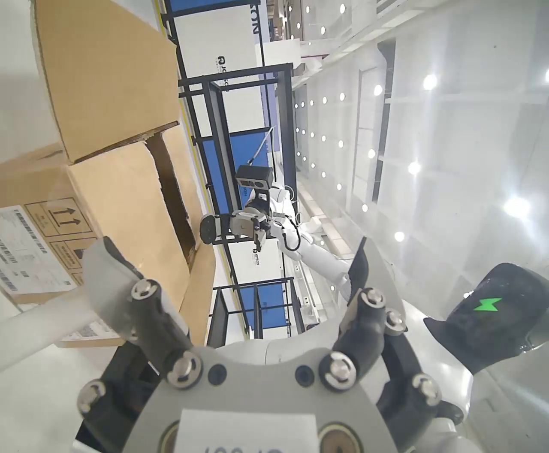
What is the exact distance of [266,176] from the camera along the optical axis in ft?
1.244

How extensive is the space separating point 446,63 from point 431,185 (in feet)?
7.223

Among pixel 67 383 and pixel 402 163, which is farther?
pixel 402 163

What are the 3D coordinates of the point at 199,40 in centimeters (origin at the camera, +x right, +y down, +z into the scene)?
(-76.2, -229.1, 235.6)

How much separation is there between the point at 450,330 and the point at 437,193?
4994 mm

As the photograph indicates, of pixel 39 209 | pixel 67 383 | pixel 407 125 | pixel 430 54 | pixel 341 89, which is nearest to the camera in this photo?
pixel 39 209

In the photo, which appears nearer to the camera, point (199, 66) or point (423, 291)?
point (199, 66)

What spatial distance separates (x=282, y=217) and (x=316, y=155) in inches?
256.78

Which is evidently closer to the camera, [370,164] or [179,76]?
[179,76]

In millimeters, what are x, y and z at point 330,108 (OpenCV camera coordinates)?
(1853, -3324, 5508)

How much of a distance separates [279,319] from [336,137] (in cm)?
494.1

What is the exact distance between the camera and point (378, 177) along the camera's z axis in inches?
202.08

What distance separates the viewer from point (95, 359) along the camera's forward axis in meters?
0.297

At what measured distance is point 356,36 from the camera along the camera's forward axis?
147.44 inches

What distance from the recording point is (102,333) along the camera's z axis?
0.236 meters

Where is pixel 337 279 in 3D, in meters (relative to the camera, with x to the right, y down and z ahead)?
(0.258, 0.168, 0.699)

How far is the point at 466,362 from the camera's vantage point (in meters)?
0.414

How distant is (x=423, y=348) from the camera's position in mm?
409

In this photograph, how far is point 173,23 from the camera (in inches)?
88.99

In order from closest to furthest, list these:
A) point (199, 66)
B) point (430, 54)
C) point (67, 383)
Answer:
point (67, 383) → point (199, 66) → point (430, 54)

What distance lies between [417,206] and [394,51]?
327.1 centimetres

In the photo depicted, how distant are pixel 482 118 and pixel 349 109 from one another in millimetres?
2699

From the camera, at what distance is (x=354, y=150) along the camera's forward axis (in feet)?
17.242
